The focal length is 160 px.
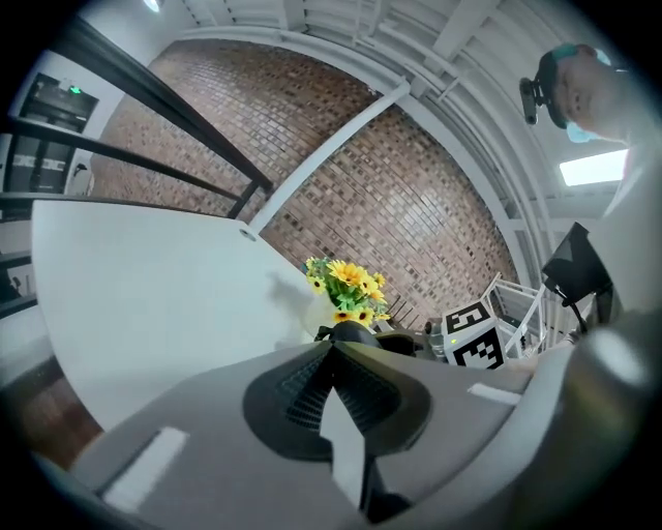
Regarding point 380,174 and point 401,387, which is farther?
point 380,174

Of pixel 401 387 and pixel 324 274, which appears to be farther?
pixel 324 274

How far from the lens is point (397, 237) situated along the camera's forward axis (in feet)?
4.11

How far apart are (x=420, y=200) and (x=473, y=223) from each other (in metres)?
0.68

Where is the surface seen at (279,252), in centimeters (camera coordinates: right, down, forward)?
(-42.3, -8.4, 124.9)

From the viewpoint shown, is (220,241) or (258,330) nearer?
(258,330)

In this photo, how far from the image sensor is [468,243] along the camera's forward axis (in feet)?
4.17

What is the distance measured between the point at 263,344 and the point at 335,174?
1.28 metres

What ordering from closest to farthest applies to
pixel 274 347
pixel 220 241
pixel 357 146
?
pixel 274 347 < pixel 220 241 < pixel 357 146

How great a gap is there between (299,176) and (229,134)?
3.175 ft

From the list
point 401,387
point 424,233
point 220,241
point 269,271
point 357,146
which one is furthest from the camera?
point 424,233

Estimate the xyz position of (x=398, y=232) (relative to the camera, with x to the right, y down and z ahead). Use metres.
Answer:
(0.571, -0.252, 1.245)

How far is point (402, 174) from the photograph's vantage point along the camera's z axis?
3.849 ft

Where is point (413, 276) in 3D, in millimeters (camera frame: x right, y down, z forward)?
(737, 132, 1304)

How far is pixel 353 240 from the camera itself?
124.8 centimetres

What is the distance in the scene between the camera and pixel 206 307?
6.80 inches

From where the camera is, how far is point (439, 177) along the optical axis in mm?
1176

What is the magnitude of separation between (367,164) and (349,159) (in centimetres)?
15.9

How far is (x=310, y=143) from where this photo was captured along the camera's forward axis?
1122mm

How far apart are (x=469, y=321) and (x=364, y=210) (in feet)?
3.91

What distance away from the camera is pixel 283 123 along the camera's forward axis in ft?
3.56

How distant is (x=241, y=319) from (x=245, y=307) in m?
0.03

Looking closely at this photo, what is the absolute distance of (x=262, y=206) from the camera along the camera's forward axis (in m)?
1.18
